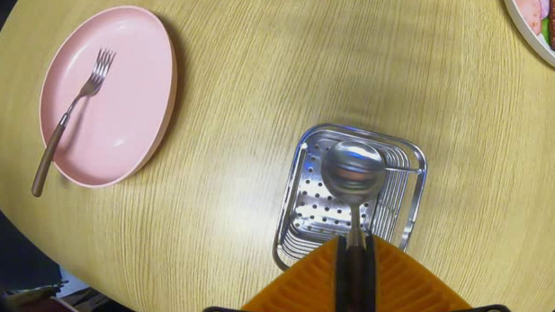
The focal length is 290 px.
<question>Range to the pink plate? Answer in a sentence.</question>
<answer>Looking through the camera, the pink plate is about 10.9 inches away.</answer>
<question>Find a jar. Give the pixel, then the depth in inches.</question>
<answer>The camera can't see the jar from here.</answer>
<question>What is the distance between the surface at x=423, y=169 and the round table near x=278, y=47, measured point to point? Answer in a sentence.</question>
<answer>Measured point to point, the surface at x=423, y=169 and the round table near x=278, y=47 are 7.5 inches apart.</answer>
